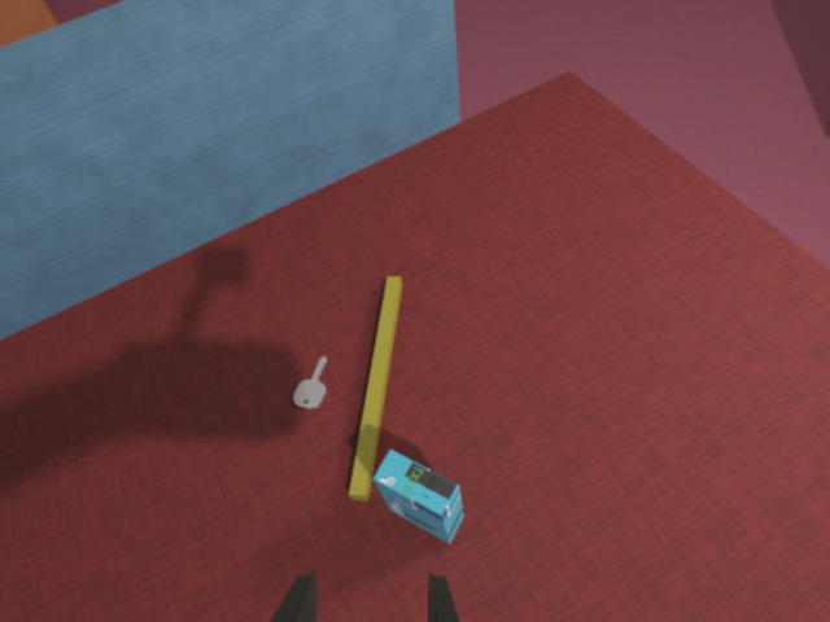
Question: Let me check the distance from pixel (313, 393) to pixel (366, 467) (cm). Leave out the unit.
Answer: 8

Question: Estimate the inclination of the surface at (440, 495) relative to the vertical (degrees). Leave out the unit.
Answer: 90

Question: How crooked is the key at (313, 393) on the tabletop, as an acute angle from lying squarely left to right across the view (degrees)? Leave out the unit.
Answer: 74

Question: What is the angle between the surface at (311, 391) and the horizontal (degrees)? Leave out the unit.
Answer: 0

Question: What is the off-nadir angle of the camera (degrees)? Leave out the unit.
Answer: 34

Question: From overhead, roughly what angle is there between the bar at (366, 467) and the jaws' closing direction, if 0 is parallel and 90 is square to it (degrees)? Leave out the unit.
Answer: 84

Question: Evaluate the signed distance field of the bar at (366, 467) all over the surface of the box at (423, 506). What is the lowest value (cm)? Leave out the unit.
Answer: 2

